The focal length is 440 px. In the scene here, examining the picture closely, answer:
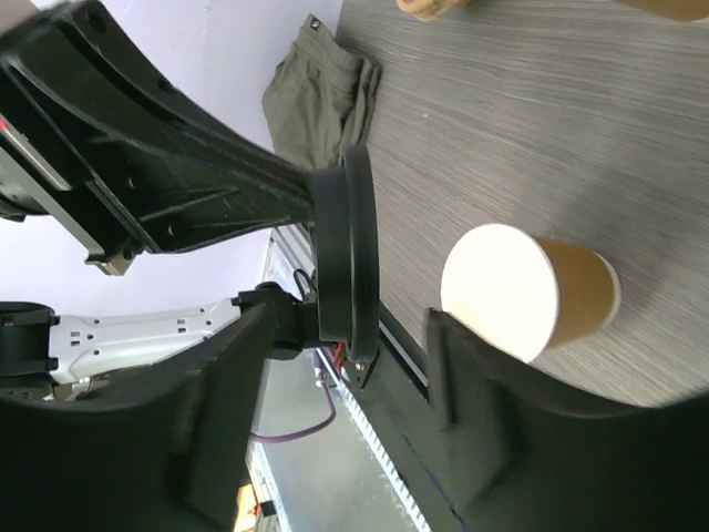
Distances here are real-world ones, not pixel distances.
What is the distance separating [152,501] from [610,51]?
14.02 inches

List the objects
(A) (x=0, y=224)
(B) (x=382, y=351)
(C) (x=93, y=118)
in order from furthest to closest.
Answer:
(A) (x=0, y=224) > (B) (x=382, y=351) > (C) (x=93, y=118)

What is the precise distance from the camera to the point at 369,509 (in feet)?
1.789

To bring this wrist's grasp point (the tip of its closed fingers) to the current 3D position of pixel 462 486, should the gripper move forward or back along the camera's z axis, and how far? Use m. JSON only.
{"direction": "back", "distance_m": 0.051}

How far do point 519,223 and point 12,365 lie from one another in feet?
1.581

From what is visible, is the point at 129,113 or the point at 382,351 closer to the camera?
the point at 129,113

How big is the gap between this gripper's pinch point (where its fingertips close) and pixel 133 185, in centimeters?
11.5

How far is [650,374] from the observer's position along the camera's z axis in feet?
0.886

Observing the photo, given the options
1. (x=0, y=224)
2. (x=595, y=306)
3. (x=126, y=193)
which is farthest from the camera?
(x=0, y=224)

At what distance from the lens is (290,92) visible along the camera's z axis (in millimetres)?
652

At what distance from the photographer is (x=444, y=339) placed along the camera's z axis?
11.8 cm

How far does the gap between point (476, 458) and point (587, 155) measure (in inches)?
11.25

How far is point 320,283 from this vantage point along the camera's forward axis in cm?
15.0

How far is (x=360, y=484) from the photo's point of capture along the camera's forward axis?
564 mm

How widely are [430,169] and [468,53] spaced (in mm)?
113

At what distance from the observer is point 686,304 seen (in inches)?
9.99

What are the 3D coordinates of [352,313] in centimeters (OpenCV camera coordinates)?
(-0.1, 1.6, 14.8)

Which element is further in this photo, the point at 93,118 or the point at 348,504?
the point at 348,504

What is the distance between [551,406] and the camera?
6.5 cm

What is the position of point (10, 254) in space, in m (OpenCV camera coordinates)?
(-0.539, -0.018, 0.669)

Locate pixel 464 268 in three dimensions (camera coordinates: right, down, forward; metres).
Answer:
(0.071, 0.002, 0.284)

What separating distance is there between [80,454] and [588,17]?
0.380m

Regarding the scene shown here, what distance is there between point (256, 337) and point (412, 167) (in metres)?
0.389

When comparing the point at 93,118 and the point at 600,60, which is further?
the point at 600,60

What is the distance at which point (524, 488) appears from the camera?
0.065m

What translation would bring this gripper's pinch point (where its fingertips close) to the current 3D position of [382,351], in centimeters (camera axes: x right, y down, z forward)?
(3.5, 8.6, 37.5)

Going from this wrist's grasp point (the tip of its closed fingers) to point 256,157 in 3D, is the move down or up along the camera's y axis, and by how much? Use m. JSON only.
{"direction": "up", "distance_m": 0.065}
